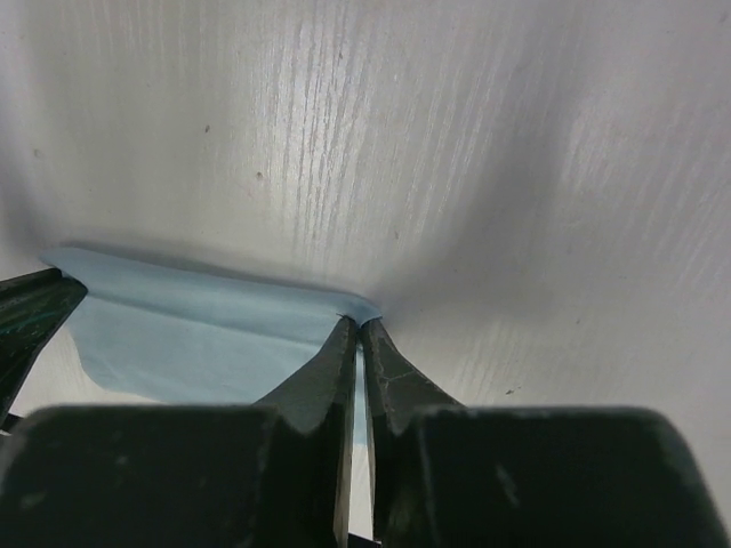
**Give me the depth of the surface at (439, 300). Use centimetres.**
The surface at (439, 300) sits about 14.1 centimetres away.

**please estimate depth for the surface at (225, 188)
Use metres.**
The surface at (225, 188) sits about 0.142 metres away.

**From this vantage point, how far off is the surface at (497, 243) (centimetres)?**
Maybe 12.8 centimetres.

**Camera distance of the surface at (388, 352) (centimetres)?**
Roughly 10.9 centimetres.

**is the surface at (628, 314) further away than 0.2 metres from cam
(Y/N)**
N

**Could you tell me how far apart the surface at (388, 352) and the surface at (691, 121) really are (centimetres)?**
Best guess: 8.9 centimetres.

